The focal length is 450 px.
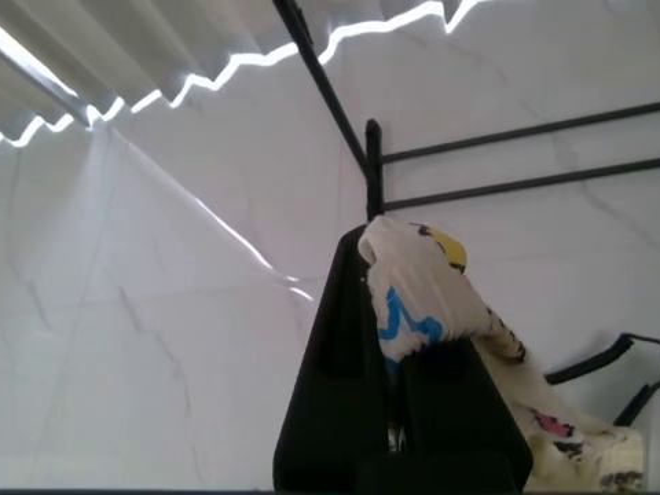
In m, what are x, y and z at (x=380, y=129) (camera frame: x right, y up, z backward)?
(0.136, 0.315, -1.197)

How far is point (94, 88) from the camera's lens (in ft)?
5.083

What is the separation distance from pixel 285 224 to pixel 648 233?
811 mm

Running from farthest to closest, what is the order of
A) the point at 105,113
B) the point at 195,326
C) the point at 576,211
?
the point at 105,113
the point at 195,326
the point at 576,211

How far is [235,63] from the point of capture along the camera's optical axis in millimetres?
1441

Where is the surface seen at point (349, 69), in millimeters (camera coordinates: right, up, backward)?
(60, 525, -1317)

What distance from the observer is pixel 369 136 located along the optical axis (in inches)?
46.09

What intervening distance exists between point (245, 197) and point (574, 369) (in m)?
0.897

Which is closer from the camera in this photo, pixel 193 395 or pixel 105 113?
pixel 193 395

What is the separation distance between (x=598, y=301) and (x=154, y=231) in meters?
1.148

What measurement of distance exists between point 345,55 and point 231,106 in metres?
0.388

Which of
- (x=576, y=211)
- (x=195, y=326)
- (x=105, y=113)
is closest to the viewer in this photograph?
(x=576, y=211)

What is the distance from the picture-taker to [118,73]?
4.844ft

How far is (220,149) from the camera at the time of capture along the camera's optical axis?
1.364 meters

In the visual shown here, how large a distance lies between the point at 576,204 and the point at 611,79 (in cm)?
34.7

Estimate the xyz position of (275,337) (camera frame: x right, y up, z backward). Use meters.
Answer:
(-0.126, -0.212, -1.053)

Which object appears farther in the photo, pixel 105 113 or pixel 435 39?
pixel 105 113

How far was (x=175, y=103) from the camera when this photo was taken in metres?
1.512

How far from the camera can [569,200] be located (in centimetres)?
95.8

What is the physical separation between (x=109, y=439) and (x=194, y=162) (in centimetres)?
79.3

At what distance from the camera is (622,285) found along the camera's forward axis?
0.851 m

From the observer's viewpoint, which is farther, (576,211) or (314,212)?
(314,212)

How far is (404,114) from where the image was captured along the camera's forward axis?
119.8cm
